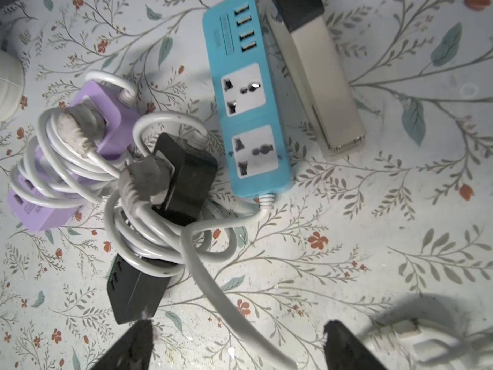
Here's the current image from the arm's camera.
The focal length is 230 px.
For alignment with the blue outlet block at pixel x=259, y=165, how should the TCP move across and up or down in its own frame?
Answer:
Right 0.013 m, up 0.027 m
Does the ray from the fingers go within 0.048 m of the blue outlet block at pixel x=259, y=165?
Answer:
Yes
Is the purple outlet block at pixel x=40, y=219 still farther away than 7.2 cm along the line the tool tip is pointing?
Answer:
Yes
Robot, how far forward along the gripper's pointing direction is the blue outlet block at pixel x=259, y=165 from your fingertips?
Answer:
0.117 m
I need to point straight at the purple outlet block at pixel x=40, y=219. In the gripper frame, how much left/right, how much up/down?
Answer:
Left 0.205 m, down 0.035 m
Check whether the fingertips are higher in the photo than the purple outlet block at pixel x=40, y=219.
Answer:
No
